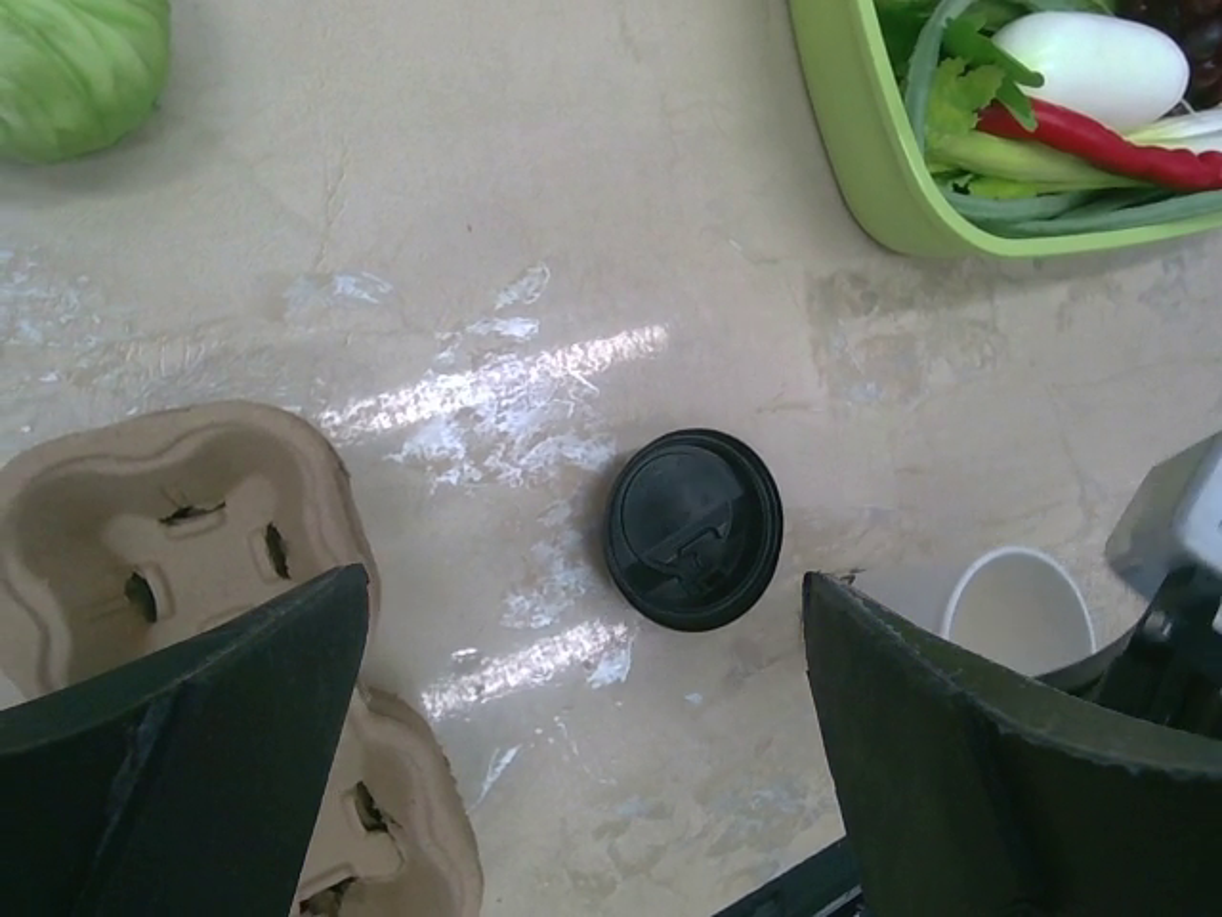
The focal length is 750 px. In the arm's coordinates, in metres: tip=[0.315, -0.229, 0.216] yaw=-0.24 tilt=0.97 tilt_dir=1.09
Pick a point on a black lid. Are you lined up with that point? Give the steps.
Black lid: pixel (694, 514)
Going straight down, the gripper lands at: (454, 555)
Offset right in the image ≈ 0.115 m
Offset up in the image ≈ 0.020 m
Image right, in the arm's axes = (cos(yaw), sin(yaw)) = (cos(-0.24), sin(-0.24)) = (0.971, -0.238)
Image up, in the arm's axes = (-sin(yaw), cos(yaw)) = (0.238, 0.971)
Move = offset right · image right + offset up · image up = 0.115 · (0.971, -0.238) + 0.020 · (0.238, 0.971) = (0.116, -0.008) m
New position = tip + move = (0.315, -0.229) + (0.116, -0.008) = (0.431, -0.237) m
Length of the move = √(0.116² + (-0.008)²) = 0.116 m
Lined up (within 0.02 m)? 0.116 ≥ 0.02, so no
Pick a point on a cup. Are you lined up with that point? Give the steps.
Cup: pixel (1012, 606)
Going straight down, the gripper lands at: (454, 555)
Offset right in the image ≈ 0.268 m
Offset up in the image ≈ -0.026 m
Image right, in the arm's axes = (cos(yaw), sin(yaw)) = (cos(-0.24), sin(-0.24)) = (0.971, -0.238)
Image up, in the arm's axes = (-sin(yaw), cos(yaw)) = (0.238, 0.971)
Move = offset right · image right + offset up · image up = 0.268 · (0.971, -0.238) + (-0.026) · (0.238, 0.971) = (0.254, -0.089) m
New position = tip + move = (0.315, -0.229) + (0.254, -0.089) = (0.569, -0.318) m
Length of the move = √(0.254² + (-0.089)²) = 0.269 m
Lined up (within 0.02 m)? 0.269 ≥ 0.02, so no
